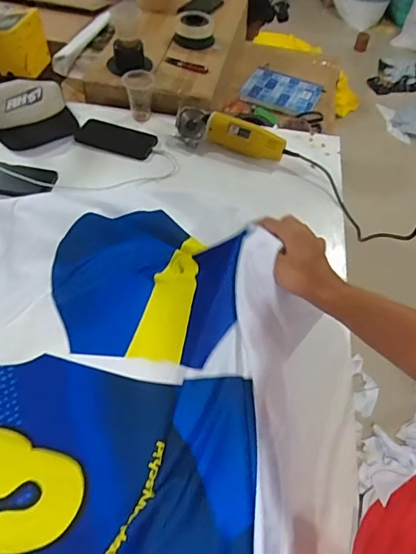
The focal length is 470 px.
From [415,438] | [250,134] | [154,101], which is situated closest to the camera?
[250,134]

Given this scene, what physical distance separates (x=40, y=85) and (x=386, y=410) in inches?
51.99

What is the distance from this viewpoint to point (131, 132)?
1042mm

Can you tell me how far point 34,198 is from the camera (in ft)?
2.830

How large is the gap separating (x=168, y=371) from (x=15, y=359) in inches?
8.76

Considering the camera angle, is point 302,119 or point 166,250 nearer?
point 166,250

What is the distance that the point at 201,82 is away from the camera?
42.38 inches

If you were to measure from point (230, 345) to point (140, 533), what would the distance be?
0.767ft

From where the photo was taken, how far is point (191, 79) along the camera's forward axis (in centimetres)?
107.0

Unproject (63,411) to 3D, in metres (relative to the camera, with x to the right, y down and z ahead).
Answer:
(-0.199, 0.184, 0.655)

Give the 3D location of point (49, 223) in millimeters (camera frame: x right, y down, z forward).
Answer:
(-279, -95, 829)

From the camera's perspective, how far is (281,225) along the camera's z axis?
574 millimetres

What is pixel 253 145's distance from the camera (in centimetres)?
95.9

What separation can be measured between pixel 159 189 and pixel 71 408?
439 millimetres

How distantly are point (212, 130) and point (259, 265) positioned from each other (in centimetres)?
50.5

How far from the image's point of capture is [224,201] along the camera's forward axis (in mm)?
886

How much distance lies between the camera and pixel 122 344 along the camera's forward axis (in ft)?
2.325

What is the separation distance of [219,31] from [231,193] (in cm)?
88.4

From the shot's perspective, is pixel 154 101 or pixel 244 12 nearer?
pixel 154 101

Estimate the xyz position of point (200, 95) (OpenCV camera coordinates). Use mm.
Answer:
(-17, -416, 1054)

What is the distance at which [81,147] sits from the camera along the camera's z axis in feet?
3.150

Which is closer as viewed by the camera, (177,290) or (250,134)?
(177,290)

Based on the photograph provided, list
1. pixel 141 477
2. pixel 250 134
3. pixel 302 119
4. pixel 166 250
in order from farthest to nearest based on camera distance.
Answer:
pixel 302 119
pixel 250 134
pixel 166 250
pixel 141 477
